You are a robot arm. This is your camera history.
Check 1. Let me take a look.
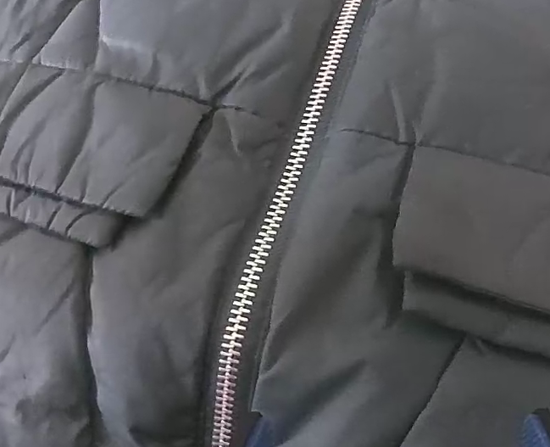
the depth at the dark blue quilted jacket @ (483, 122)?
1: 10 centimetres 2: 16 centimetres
2
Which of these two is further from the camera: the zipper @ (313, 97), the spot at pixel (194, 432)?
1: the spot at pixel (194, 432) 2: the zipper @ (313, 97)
2
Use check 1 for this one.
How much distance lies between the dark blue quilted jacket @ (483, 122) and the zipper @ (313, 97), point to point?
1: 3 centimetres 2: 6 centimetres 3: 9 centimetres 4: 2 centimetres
2
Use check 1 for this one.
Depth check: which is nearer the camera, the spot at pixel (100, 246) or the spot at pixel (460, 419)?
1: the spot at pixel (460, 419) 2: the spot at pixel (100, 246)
1
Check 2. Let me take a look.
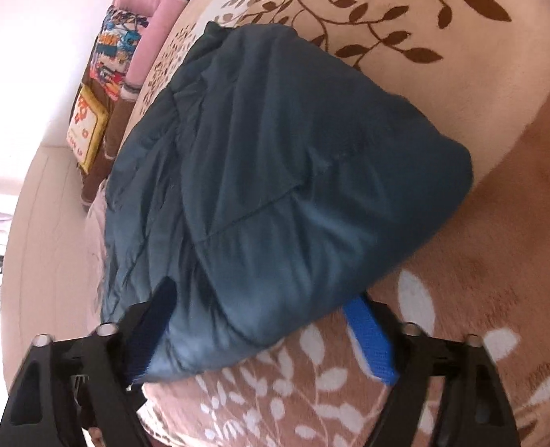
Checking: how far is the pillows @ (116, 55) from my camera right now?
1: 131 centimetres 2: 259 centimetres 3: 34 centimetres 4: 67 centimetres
4
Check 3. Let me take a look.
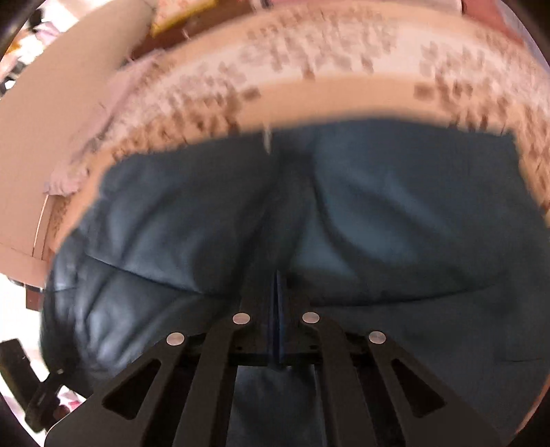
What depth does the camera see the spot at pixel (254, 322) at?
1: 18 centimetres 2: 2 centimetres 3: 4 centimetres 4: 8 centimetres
4
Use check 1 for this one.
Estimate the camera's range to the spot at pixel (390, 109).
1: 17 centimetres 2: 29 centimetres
1
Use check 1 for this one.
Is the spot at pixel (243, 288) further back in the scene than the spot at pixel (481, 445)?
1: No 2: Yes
2
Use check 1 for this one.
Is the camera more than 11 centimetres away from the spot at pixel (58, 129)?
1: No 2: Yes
2
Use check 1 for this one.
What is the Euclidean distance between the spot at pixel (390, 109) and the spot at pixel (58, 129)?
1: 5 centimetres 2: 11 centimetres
2
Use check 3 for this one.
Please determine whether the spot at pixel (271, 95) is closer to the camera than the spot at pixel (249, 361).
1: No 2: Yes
1
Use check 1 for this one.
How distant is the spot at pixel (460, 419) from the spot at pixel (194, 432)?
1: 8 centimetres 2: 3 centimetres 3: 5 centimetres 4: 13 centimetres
1
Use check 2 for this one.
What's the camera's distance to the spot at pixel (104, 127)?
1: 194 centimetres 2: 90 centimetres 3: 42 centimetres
2
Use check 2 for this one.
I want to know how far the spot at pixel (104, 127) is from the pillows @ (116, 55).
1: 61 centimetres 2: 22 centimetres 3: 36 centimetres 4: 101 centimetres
3
